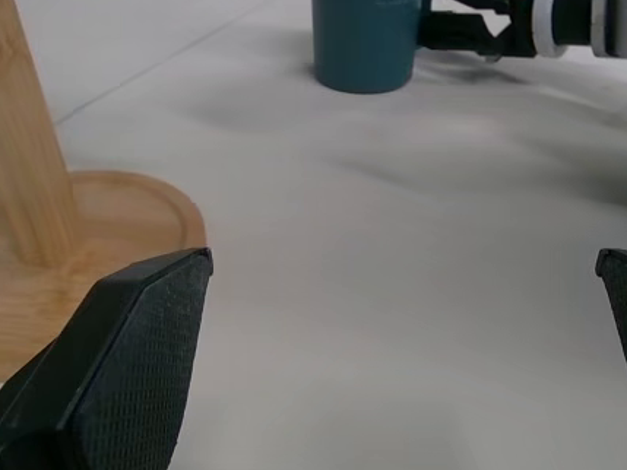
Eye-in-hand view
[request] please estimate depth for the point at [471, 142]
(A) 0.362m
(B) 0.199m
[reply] A
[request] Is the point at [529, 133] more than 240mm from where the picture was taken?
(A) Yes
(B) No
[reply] A
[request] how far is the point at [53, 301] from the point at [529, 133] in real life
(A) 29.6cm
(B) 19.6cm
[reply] A
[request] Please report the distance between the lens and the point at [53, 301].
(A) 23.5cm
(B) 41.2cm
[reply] A
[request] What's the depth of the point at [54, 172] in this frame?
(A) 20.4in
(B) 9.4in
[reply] B
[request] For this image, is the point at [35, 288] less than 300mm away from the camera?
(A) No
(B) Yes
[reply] B
